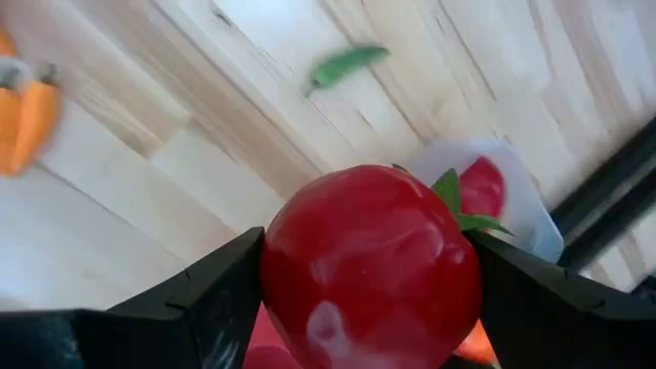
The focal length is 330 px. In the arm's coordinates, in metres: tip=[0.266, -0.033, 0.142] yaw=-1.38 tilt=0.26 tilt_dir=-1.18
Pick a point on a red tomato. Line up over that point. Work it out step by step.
Red tomato: pixel (370, 271)
Where the gripper would land: (363, 242)
Error right in the picture ~ -0.010 m (measured parallel to the ground, though from here the point appears right of the landing spot)
Error up in the picture ~ 0.008 m (measured parallel to the ground, though from here the point appears below the landing spot)
Picture right, in the arm's axes = (cos(yaw), sin(yaw)) = (cos(-1.38), sin(-1.38)) = (0.190, -0.982)
Picture up, in the arm's axes = (-sin(yaw), cos(yaw)) = (0.982, 0.190)
Move = error right * picture right + error up * picture up = -0.010 * (0.190, -0.982) + 0.008 * (0.982, 0.190) = (0.006, 0.011) m
Goal = tip + move = (0.266, -0.033) + (0.006, 0.011) = (0.272, -0.022) m
Length of the move = sqrt(0.006**2 + 0.011**2) = 0.013 m
Lined up to begin with (within 0.02 m)? 0.013 < 0.02, so yes
